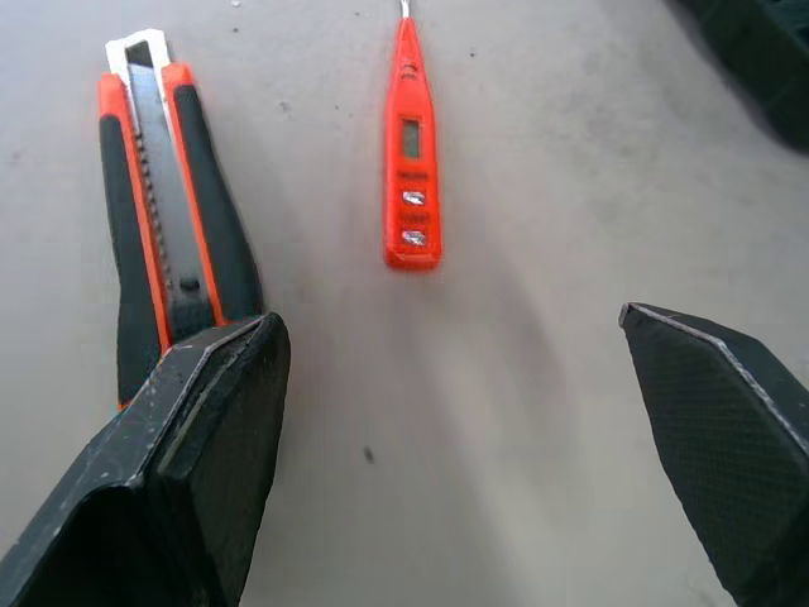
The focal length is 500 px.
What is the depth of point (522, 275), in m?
0.150
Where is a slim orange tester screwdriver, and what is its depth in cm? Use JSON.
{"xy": [411, 158], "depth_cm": 15.6}
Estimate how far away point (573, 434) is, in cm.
13.5
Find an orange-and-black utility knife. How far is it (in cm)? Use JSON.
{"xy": [183, 259], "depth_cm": 13.1}
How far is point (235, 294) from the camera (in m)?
0.127
